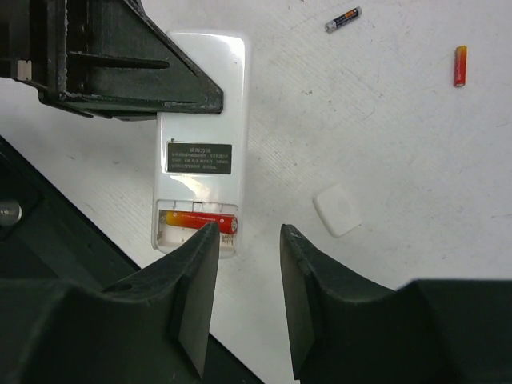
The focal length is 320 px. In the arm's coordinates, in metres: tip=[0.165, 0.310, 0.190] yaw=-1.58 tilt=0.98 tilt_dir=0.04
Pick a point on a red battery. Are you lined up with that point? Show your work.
Red battery: pixel (461, 52)
Where the gripper would land if it went straight down: (262, 228)
Gap right in the image ≈ 0.217 m
Gap up in the image ≈ 0.192 m
Image right, in the arm's axes = (cos(yaw), sin(yaw)) = (cos(-1.58), sin(-1.58)) = (-0.009, -1.000)
Image up, in the arm's axes = (-sin(yaw), cos(yaw)) = (1.000, -0.009)
Move = gap right × image right + gap up × image up = 0.217 × (-0.009, -1.000) + 0.192 × (1.000, -0.009) = (0.190, -0.219) m
Goal = tip + move = (0.165, 0.310) + (0.190, -0.219) = (0.355, 0.091) m
Length of the move = √(0.190² + (-0.219)²) = 0.290 m
Lined up (within 0.02 m)? 0.290 ≥ 0.02, so no
